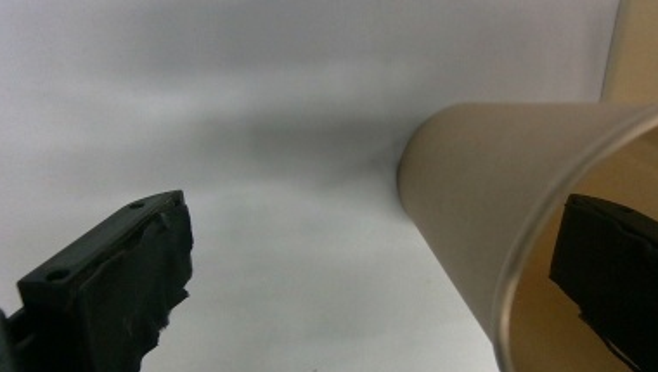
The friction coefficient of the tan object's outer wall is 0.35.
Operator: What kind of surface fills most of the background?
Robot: A smooth, pale grey surface
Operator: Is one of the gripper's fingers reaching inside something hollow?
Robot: Yes, the right one
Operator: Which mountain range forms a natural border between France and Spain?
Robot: The Pyrenees
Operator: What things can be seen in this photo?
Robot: A tan cup and two black gripper fingers
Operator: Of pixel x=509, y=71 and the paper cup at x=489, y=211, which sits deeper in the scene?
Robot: pixel x=509, y=71
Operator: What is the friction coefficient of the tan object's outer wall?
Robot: Its friction coefficient is 0.35.
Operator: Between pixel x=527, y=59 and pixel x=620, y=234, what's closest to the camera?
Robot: pixel x=620, y=234
